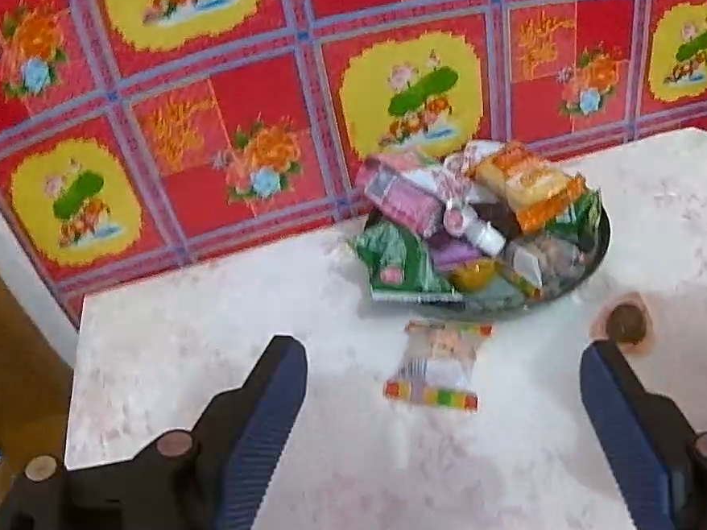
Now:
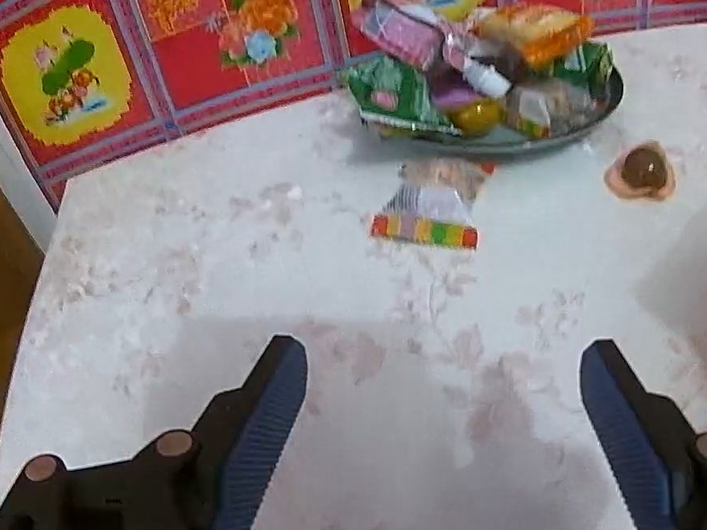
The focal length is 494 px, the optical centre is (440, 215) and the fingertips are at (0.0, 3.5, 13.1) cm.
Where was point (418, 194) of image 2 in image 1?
[425, 365]
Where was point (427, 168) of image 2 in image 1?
[432, 338]
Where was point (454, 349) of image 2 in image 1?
[461, 503]
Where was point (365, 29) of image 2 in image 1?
[369, 192]
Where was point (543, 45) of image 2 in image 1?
[537, 211]
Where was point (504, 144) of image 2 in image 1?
[500, 299]
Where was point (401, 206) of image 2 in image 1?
[410, 374]
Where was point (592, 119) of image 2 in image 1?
[580, 272]
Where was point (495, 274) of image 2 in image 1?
[494, 434]
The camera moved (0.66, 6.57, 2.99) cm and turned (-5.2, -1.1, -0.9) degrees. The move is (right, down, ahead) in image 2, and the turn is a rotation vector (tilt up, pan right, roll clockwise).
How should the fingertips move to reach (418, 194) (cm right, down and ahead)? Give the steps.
Same point in image 1: (425, 365)
Lens distortion: small
Without the rotation = (425, 365) rotated by (5.2, 1.1, 0.9) degrees = (433, 317)
Shift in y = 317 - 194 = 123 px
Pixels from centre = 317 - 215 = 102 px
Depth = (focal length · move down - pixels from centre · move ahead) / shift = (494 · 6.57 - 102 · 2.99) / 123 = (3245.58 - 304.98) / 123 = 2940.6 / 123 = 23.9 cm
Right of the camera = (x - centre x) · depth / focal length = (418 - 440) · 23.9 / 494 = -1.1 cm
Down from the camera = (y - centre y) · depth / focal length = (194 - 215) · 23.9 / 494 = -1.0 cm
From the fingertips = (right, down, depth) - fingertips = (-1.1, -1.0, 23.9) - (0.0, 3.5, 13.1) = (-1.1, -4.5, 10.8) cm
Would closing now pinch that exact spot? no
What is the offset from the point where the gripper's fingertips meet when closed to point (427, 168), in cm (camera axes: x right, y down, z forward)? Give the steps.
Same point in image 1: (432, 338)
Lens distortion: small
Without the rotation = (432, 338) rotated by (5.2, 1.1, 0.9) degrees = (440, 291)
Shift in y = 291 - 168 = 123 px
Pixels from centre = 291 - 215 = 76 px
Depth = (focal length · move down - pixels from centre · move ahead) / shift = (494 · 6.57 - 76 · 2.99) / 123 = (3245.58 - 227.24) / 123 = 3018.34 / 123 = 24.5 cm
Right of the camera = (x - centre x) · depth / focal length = (427 - 440) · 24.5 / 494 = -0.6 cm
Down from the camera = (y - centre y) · depth / focal length = (168 - 215) · 24.5 / 494 = -2.3 cm
From the fingertips = (right, down, depth) - fingertips = (-0.6, -2.3, 24.5) - (0.0, 3.5, 13.1) = (-0.6, -5.8, 11.4) cm
Would closing now pinch that exact spot? no
